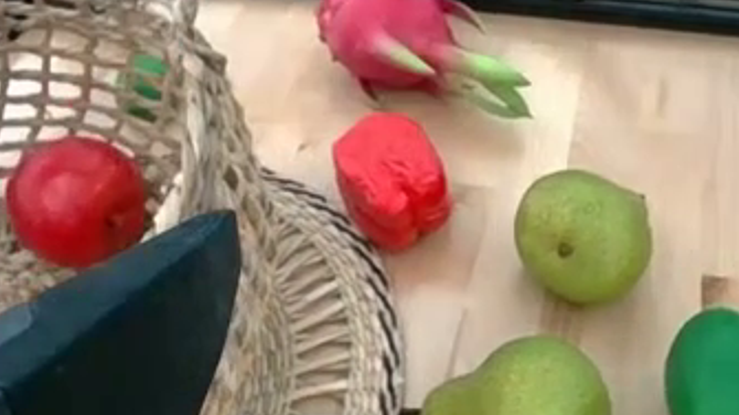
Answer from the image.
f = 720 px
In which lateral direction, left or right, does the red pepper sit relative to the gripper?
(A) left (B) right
A

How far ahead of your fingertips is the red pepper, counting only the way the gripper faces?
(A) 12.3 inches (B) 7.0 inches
A

